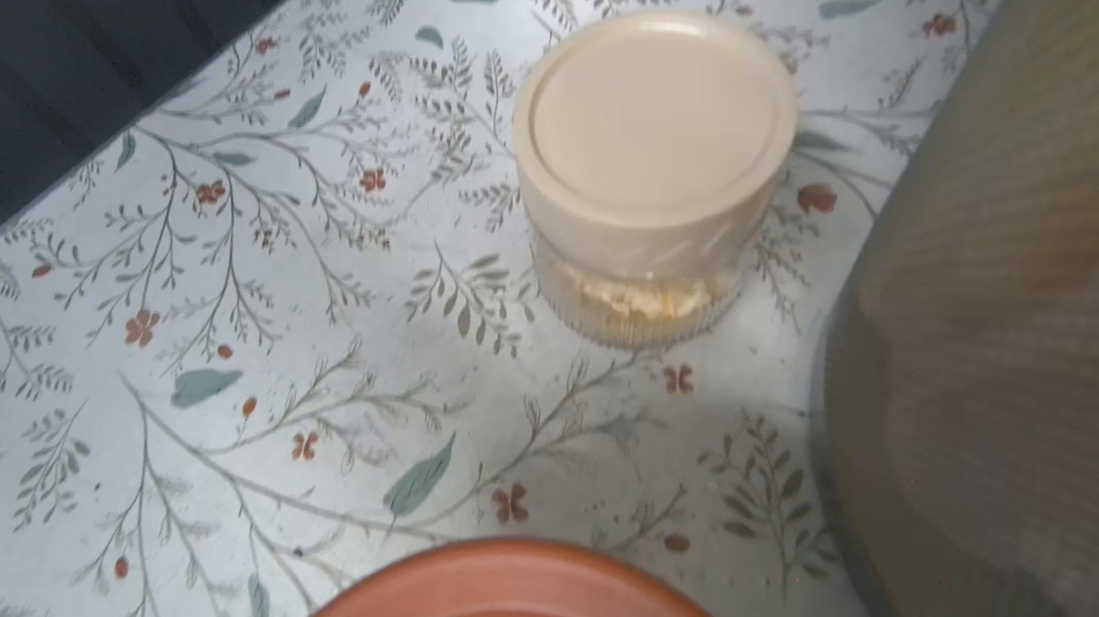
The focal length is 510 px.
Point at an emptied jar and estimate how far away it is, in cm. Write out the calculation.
Pixel: (655, 108)
Edges: (514, 128), (762, 218)
Size in pixels = √((762 − 514)² + (218 − 128)²) = 264 px
Actual size ≈ 7.3 cm
Depth = focal length × actual size / size in pixels = 510 × 7.3 / 264 = 14.1 cm
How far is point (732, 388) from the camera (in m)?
0.185
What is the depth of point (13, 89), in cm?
30.0
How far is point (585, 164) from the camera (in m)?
0.141
